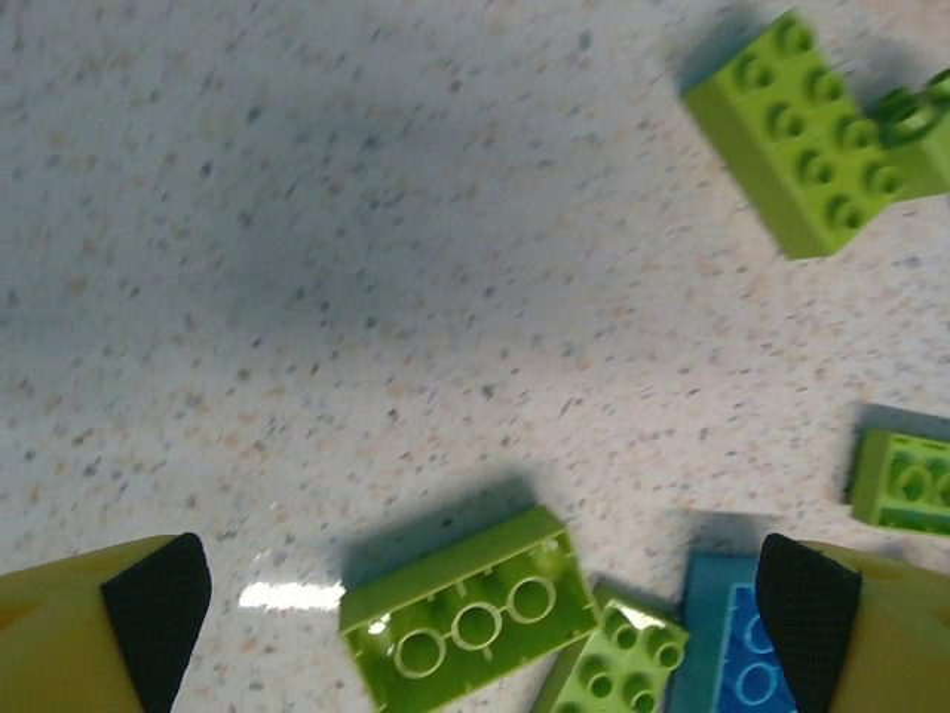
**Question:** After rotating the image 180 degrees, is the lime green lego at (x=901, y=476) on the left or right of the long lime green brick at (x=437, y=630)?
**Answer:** left

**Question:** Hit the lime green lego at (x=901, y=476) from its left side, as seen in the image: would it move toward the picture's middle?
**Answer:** no

